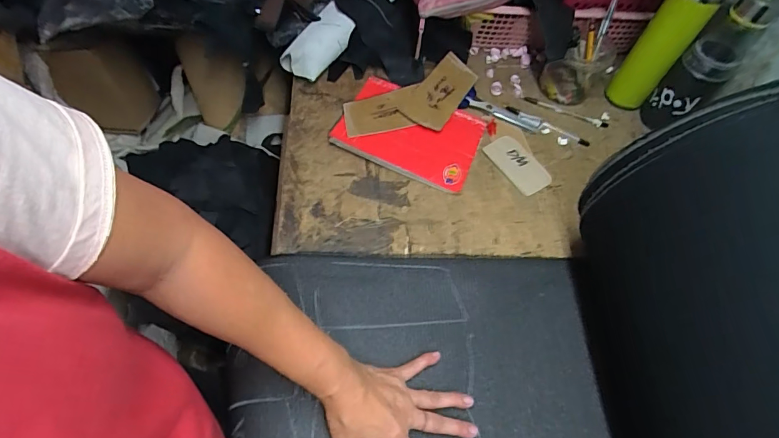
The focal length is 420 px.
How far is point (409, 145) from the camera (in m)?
0.61
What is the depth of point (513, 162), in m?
0.61
